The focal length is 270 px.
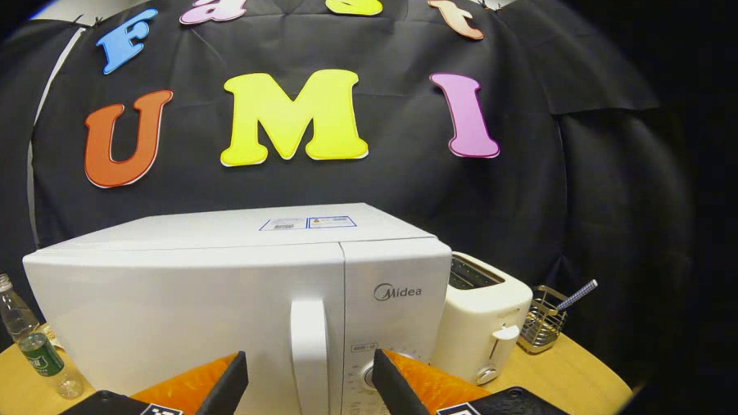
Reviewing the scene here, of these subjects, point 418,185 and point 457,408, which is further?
point 418,185

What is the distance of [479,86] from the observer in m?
0.681

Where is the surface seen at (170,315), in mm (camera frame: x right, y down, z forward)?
(-129, 79, 121)

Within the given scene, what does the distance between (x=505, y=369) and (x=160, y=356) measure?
1.426 feet

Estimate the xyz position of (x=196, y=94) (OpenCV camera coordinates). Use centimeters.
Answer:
(-41.4, -35.6, 50.9)

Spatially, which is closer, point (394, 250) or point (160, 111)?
point (394, 250)

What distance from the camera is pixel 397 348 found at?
164 millimetres

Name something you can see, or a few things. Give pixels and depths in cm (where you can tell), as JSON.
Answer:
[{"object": "wire basket", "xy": [541, 325]}, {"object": "cream toaster", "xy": [487, 311], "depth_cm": 22.5}, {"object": "plastic bottle", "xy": [35, 344]}, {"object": "white microwave", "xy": [179, 311], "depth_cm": 12.3}]

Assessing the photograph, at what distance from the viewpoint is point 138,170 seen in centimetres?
45.4

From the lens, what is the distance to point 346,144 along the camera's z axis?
2.030ft

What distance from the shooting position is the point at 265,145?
56.8cm

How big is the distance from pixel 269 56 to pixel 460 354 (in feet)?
2.655

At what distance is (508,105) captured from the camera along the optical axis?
69.1 centimetres

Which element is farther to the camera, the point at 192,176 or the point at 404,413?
the point at 192,176

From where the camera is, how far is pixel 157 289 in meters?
0.118

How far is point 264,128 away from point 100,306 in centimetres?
55.5

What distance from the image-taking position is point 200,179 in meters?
0.515

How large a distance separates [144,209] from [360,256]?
0.612 meters
